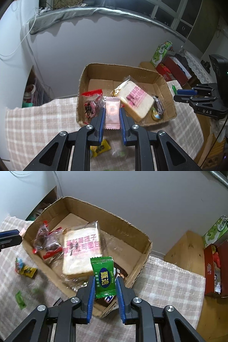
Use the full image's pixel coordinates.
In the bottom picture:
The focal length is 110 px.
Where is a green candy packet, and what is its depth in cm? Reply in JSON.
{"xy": [103, 277], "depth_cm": 11.9}
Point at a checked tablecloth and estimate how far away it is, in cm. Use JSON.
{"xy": [166, 281], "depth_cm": 21.3}
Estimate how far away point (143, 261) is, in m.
0.185
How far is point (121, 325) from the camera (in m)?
0.181
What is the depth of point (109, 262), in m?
0.120
